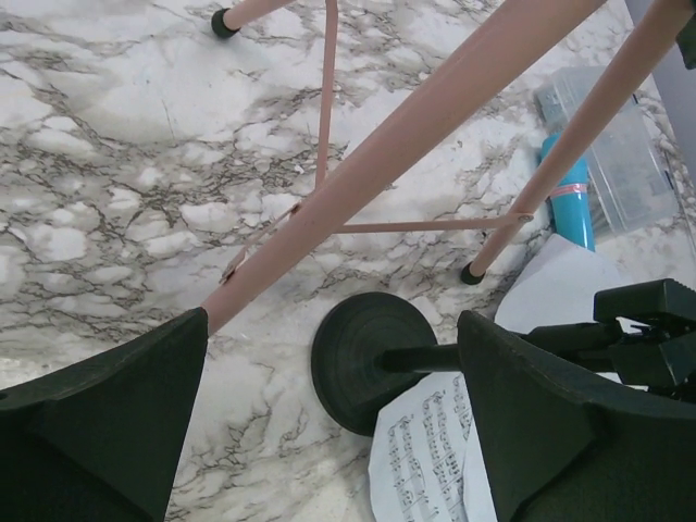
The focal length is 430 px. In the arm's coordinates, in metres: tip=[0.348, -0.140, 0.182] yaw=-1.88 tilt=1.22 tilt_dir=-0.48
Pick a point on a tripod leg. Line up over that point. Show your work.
Tripod leg: pixel (650, 40)
Going straight down, the gripper lands at: (237, 360)
Error right in the image ≈ 0.078 m
Error up in the image ≈ 0.085 m
Image right, in the arm's axes = (cos(yaw), sin(yaw)) = (cos(-1.88), sin(-1.88)) = (-0.304, -0.953)
Image up, in the arm's axes = (-sin(yaw), cos(yaw)) = (0.953, -0.304)
Move = error right × image right + error up × image up = 0.078 × (-0.304, -0.953) + 0.085 × (0.953, -0.304) = (0.057, -0.100) m
Target = tip + move = (0.348, -0.140) + (0.057, -0.100) = (0.405, -0.240) m
Distance to move = √(0.057² + (-0.100)²) = 0.115 m
Lined up to begin with (within 0.02 m)? 0.115 ≥ 0.02, so no
